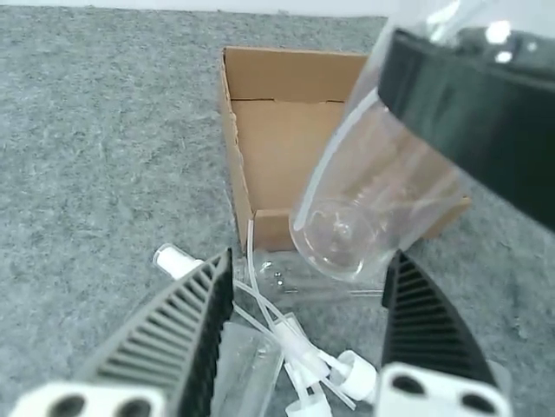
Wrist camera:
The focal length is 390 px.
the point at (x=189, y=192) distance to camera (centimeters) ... 28.8
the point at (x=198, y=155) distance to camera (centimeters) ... 30.9
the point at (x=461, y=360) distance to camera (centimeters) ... 8.2
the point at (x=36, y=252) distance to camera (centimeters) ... 24.1
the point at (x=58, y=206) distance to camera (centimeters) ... 26.1
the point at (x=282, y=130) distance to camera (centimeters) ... 34.0
